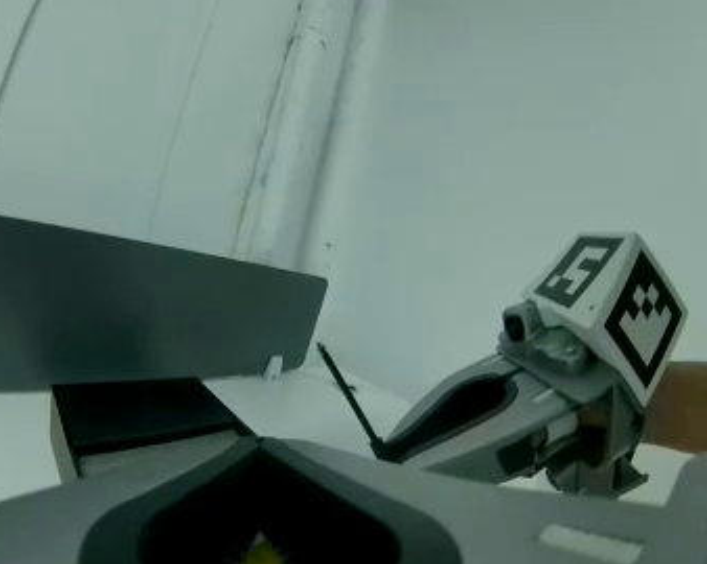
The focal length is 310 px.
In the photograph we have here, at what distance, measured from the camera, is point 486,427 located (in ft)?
0.554

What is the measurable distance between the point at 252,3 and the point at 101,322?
28.78 inches

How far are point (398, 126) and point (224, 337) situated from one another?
78.3 cm

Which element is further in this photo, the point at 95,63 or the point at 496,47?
the point at 496,47

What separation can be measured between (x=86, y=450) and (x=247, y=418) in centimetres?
30.8

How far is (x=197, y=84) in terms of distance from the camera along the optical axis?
19.53 inches

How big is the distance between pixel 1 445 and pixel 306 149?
2.769 ft

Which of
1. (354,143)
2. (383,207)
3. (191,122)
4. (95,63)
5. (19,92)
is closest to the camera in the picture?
(19,92)

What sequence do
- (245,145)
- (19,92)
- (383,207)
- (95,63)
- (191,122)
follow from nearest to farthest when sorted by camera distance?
(19,92) → (95,63) → (191,122) → (245,145) → (383,207)

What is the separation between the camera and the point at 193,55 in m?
0.470

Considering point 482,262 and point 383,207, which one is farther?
point 383,207

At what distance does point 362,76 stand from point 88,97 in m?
0.703

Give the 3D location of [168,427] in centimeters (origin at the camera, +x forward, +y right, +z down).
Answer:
(27.6, -18.7, 15.9)

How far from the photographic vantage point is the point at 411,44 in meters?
0.924

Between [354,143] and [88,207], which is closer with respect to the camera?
[88,207]

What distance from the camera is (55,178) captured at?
1.076ft

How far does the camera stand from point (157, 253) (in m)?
0.393

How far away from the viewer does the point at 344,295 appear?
953mm

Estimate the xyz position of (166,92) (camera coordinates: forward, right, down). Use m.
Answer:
(0.448, -0.315, -0.351)

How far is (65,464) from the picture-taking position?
0.584ft

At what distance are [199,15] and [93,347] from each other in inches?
25.44

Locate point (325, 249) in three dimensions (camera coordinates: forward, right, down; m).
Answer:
(0.797, -0.069, -0.082)

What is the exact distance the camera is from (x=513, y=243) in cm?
78.9
